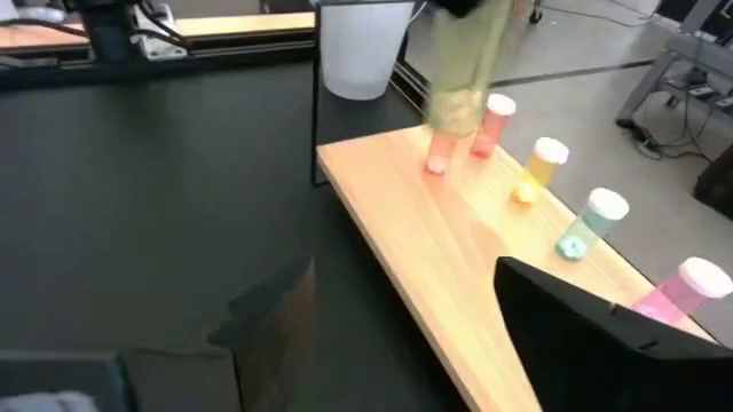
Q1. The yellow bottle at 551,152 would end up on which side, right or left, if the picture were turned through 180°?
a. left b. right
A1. a

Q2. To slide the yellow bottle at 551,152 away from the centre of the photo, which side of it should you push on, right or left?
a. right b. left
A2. b

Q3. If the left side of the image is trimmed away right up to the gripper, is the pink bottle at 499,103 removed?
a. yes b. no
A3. b

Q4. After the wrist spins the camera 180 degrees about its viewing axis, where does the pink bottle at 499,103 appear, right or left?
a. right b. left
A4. b

